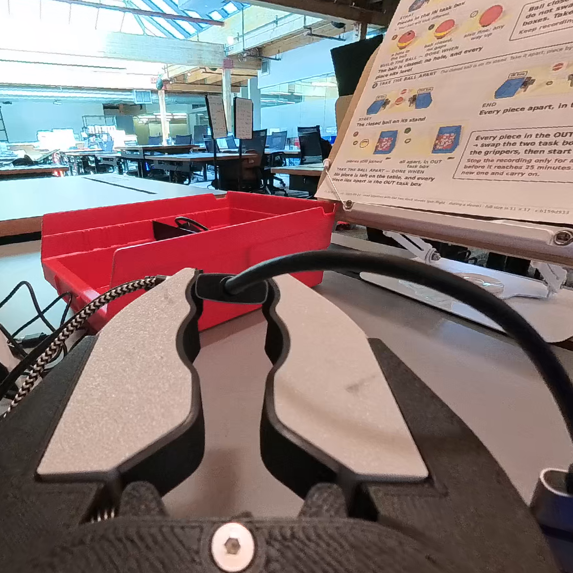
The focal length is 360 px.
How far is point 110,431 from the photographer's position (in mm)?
65

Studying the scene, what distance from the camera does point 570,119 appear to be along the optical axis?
32.5 cm

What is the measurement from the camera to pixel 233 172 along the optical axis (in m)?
3.64

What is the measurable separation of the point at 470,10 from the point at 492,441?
0.41m

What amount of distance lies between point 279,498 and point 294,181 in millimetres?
2387

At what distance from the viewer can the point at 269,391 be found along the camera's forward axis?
0.08 meters

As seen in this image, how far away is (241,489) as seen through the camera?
19.1cm

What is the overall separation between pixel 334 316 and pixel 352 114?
17.07 inches

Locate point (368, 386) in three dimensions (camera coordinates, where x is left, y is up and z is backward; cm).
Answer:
(-1.7, -2.2, -8.3)

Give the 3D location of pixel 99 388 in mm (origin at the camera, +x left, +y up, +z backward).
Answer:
(41, -23, -73)

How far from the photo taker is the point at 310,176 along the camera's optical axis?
237.2 centimetres

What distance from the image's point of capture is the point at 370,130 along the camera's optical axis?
0.44 metres

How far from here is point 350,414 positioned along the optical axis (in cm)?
7.6

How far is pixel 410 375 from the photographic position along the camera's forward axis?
0.289 ft

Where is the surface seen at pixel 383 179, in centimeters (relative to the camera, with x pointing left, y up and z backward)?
(-9.8, 11.2, -41.0)
